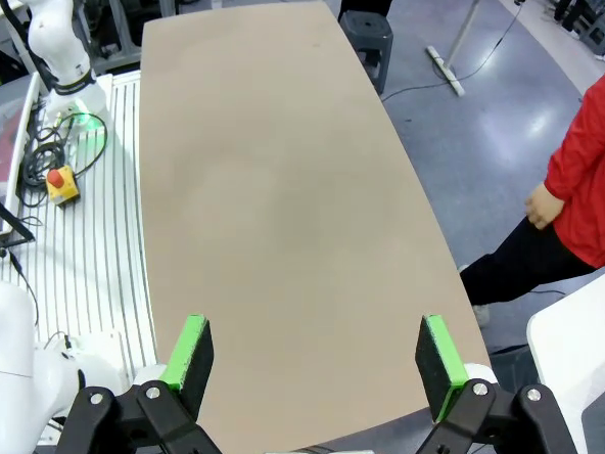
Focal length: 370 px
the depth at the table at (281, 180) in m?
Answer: Maybe 0.76m.
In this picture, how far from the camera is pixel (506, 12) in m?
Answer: 3.00m, roughly.
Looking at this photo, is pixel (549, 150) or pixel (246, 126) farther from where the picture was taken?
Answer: Pixel (549, 150) is further away.
